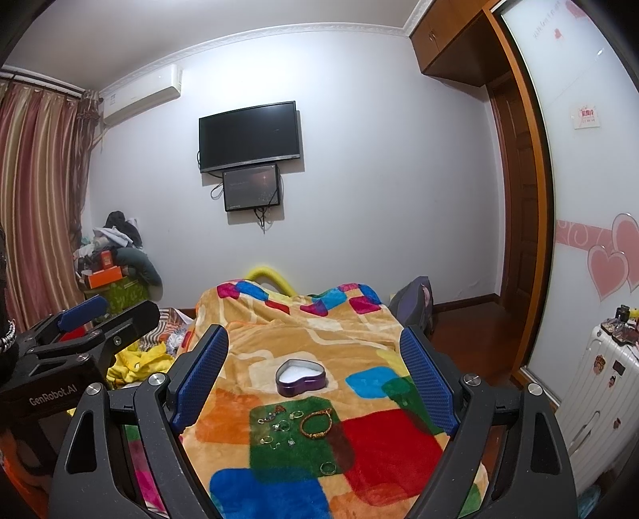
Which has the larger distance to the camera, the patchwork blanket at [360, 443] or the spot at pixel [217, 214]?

The spot at pixel [217, 214]

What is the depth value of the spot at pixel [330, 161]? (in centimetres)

163.4 cm

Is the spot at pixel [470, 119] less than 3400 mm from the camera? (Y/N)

Y

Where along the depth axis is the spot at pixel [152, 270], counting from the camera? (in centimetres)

169.9 cm

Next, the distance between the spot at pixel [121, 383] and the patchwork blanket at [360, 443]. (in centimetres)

75.6 cm

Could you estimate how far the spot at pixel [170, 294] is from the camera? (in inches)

72.2 in

